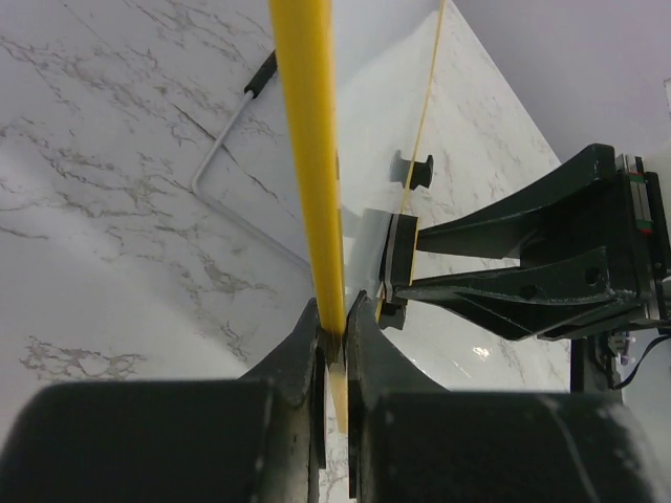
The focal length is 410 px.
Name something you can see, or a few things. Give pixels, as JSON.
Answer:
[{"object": "grey wire stand", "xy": [218, 141]}]

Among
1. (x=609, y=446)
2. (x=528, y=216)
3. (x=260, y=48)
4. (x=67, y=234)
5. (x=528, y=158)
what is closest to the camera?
(x=609, y=446)

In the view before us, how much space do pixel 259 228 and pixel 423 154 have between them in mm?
229

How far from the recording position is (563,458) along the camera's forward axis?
0.103 feet

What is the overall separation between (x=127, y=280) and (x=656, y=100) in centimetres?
82.6

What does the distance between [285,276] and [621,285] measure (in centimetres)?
18.3

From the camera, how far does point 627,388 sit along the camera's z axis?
61.6 centimetres

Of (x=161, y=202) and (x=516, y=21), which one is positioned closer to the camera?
(x=161, y=202)

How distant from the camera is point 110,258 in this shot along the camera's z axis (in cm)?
20.3

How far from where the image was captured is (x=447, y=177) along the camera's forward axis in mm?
447

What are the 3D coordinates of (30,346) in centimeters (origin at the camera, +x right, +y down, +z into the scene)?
(-13.2, 4.0, 17.2)

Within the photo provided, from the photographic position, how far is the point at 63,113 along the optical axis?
0.678 ft

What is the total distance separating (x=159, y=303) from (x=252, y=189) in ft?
0.32

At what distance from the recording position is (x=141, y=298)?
207 mm

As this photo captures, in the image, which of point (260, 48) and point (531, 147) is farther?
point (531, 147)

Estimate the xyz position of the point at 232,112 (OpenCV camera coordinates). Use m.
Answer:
(-0.074, -0.095, 0.278)

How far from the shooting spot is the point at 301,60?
5.4cm

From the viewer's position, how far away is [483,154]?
1.725ft
